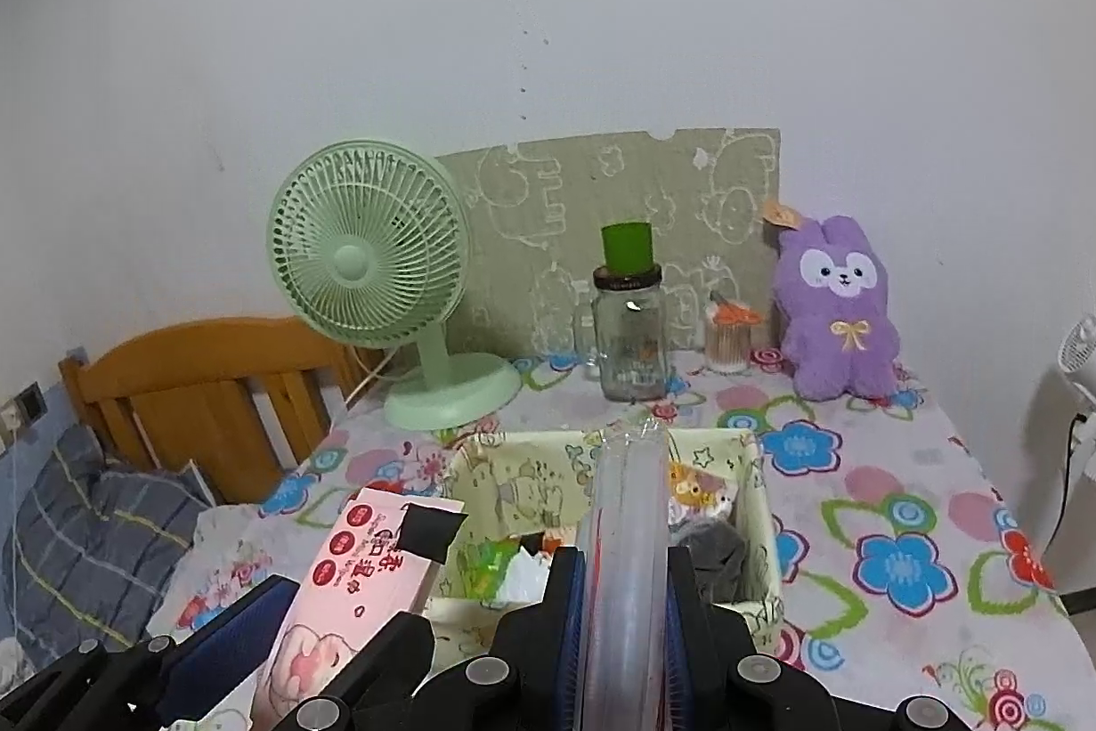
[request] Measuring how far the jar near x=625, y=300 is from the purple plush, with the tape's end hooked on the jar, which way does the tape run across the photo: left or right?
(A) left
(B) right
[reply] B
[request] If someone blew on the purple plush from the side facing away from the middle of the photo, which way would it drift in the image, left or right?
(A) left
(B) right
[reply] A
